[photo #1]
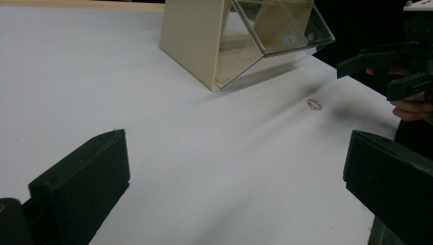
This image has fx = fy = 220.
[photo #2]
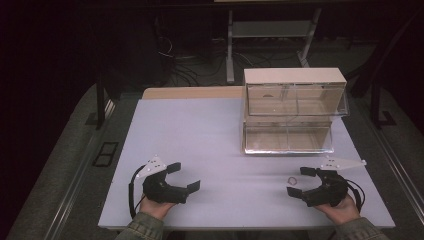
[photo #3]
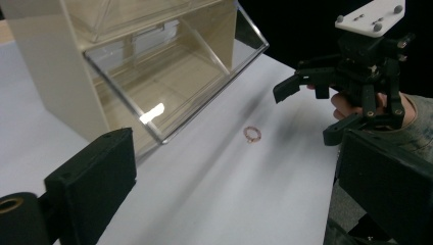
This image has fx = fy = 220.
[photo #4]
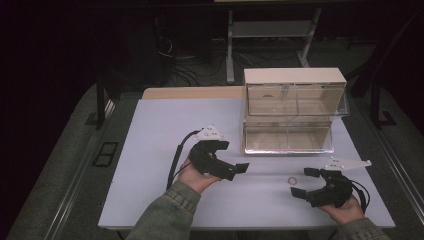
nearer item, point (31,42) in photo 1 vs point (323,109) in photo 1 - point (31,42) in photo 1
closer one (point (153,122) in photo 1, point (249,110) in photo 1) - point (153,122) in photo 1
